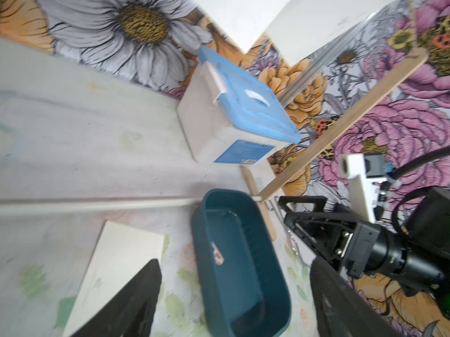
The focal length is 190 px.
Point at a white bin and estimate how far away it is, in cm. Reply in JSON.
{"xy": [237, 125], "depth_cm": 37.8}
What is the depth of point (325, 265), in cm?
8.4
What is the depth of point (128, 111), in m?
0.439
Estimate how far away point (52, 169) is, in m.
0.281
